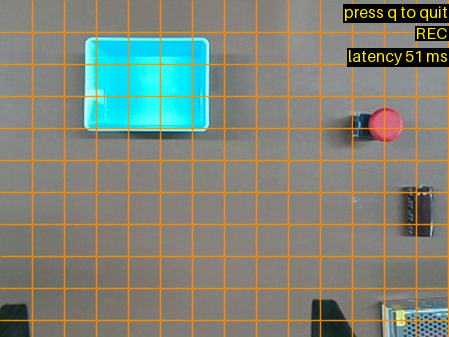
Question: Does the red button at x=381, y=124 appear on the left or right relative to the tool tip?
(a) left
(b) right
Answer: b

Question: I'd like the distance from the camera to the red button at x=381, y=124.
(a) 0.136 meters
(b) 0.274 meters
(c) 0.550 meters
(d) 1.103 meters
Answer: c

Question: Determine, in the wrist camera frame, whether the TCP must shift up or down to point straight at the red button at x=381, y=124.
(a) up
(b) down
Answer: a

